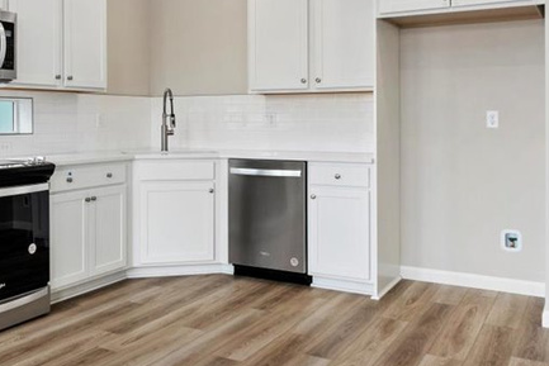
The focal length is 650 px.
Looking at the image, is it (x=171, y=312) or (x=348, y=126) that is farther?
(x=348, y=126)

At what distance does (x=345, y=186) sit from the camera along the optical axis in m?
4.44

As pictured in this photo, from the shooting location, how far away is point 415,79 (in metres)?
4.79

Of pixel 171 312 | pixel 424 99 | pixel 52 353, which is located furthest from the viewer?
pixel 424 99

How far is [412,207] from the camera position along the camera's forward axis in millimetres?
4883

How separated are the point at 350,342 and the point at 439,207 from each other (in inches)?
62.5

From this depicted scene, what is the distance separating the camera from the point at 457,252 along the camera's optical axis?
4.79m

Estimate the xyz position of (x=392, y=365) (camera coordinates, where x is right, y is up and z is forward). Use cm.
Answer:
(54, -85, 329)

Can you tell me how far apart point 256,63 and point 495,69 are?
165 cm

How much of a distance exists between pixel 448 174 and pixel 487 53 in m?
0.87

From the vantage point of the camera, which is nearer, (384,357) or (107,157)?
(384,357)

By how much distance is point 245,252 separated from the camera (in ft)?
15.9

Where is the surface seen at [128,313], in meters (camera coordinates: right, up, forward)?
(-0.89, -0.78, 3.93)

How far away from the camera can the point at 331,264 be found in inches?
179

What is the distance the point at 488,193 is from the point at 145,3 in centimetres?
314

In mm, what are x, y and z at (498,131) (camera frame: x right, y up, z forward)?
(1491, 372, 4602)

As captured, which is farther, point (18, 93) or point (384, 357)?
point (18, 93)

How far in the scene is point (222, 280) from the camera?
4779 millimetres

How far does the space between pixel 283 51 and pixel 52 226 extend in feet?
6.81

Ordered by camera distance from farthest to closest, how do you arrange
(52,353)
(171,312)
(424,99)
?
(424,99)
(171,312)
(52,353)

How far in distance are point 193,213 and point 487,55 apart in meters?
2.34

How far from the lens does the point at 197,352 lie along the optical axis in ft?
10.9

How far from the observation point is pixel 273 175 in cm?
465
